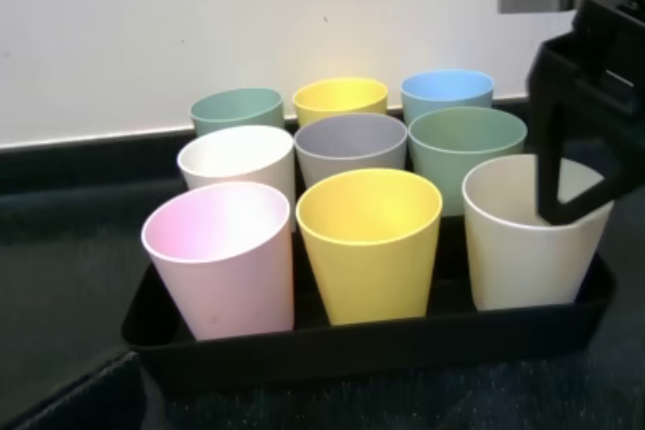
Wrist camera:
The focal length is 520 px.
Question: Going from the top of the image toward the bottom, which do you get to later: the green cup at pixel x=465, y=136 or the yellow cup at pixel x=369, y=211?
Answer: the yellow cup

Question: To push the yellow cup at pixel x=369, y=211 toward the pink cup at pixel x=216, y=232, should I put my hand on the right or left side of the yellow cup at pixel x=369, y=211, as seen from the camera?
Answer: right

Question: In photo terms, if a rope tied to the black tray at pixel x=459, y=337 is pulled rightwards, does the black tray at pixel x=459, y=337 move toward the centre or away from the centre?
Answer: away from the centre

Question: Which way, right or left, would the yellow cup at pixel x=369, y=211 travel in the picture if someone kicked it straight away from the white cup at pixel x=529, y=256?
Answer: left

Question: If a person described the white cup at pixel x=529, y=256 as being to the left of the pink cup at pixel x=216, y=232 here, did they make an error?
Answer: yes

Question: To make the white cup at pixel x=529, y=256 as far from the camera as the green cup at pixel x=465, y=136, which way would the white cup at pixel x=529, y=256 need to move, away from the camera or toward the camera?
Answer: away from the camera

